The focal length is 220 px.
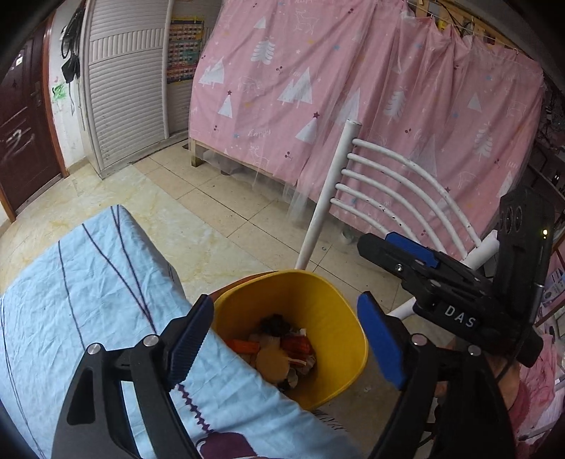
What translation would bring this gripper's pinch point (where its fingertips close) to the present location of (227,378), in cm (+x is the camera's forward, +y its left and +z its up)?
(1.3, 4.4, -7.5)

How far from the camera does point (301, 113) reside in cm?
98.5

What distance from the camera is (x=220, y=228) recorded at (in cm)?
123.2

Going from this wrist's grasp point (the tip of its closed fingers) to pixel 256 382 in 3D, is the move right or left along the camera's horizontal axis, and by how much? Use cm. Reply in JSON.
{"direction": "left", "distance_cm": 2.1}

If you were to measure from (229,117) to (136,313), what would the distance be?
1.317 metres

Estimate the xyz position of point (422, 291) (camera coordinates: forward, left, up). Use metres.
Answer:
(0.099, -0.076, -0.028)

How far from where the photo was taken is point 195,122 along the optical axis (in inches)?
50.81

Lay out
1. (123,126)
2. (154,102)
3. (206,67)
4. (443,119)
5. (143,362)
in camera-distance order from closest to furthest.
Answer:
(143,362) → (443,119) → (206,67) → (123,126) → (154,102)

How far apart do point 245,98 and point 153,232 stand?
3.135ft

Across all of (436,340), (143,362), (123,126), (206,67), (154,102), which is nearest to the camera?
(143,362)

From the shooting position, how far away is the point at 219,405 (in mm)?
125

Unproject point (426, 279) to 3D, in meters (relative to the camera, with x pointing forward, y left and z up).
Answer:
(0.106, -0.084, -0.023)

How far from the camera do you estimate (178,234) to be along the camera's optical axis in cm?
114.5

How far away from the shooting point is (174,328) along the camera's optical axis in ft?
0.259

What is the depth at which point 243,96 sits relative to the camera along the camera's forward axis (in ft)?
3.462

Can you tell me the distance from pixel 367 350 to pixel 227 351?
0.219m

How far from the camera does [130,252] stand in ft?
0.633

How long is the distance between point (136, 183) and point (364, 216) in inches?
65.20

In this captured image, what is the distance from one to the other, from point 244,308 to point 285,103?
3.514ft

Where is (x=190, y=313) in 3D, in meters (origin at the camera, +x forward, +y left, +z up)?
(0.091, 0.044, -0.034)

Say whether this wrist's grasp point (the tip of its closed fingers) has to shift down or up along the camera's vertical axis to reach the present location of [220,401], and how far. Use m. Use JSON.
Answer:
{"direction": "down", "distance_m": 0.088}

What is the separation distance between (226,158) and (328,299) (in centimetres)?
140.9

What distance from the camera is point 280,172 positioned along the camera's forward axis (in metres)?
1.181

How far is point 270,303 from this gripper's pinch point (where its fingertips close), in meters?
0.285

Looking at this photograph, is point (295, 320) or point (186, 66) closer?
point (295, 320)

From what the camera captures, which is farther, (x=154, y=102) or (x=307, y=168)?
(x=154, y=102)
